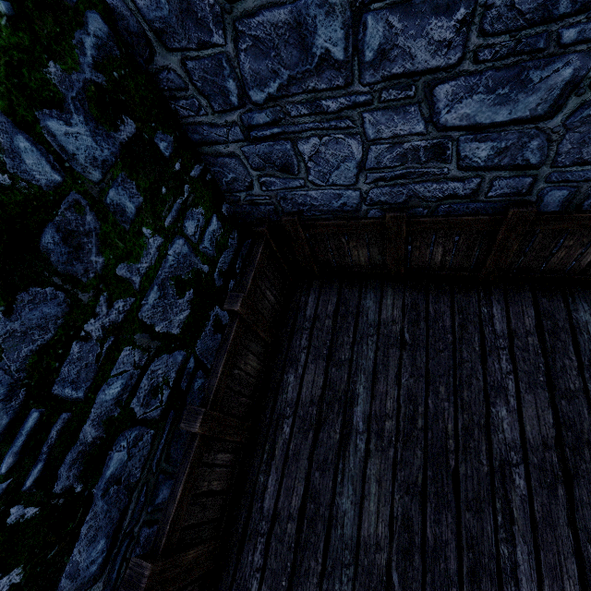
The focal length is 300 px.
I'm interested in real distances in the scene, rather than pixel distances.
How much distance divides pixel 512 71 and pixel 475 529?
3125 millimetres

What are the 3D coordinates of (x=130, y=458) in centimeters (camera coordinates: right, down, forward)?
(-116, 115, 208)

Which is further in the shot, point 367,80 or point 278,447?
point 278,447

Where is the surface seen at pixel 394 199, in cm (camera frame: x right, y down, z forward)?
(86, -83, 257)

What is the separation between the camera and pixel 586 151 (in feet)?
6.24

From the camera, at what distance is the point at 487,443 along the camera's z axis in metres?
2.53

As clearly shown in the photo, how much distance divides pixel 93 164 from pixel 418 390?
124 inches

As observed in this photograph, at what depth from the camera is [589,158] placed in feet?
6.34

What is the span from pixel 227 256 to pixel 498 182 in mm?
2431

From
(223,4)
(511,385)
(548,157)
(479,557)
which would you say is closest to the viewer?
(223,4)

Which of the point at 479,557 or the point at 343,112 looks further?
the point at 479,557

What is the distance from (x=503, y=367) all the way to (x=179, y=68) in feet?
11.8

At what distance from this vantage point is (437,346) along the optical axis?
3037 millimetres

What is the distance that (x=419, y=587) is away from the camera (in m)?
2.21

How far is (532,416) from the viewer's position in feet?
8.33

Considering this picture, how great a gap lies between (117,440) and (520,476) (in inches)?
120

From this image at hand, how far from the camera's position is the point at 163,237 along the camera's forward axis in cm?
226

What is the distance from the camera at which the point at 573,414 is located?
2.47 metres

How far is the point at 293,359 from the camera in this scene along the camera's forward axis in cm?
340

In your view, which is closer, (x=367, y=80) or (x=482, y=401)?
(x=367, y=80)

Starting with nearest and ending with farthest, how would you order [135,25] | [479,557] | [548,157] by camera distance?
[135,25] → [548,157] → [479,557]

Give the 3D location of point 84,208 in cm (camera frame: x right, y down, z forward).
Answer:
(-121, -50, 169)

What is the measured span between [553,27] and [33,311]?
2933mm
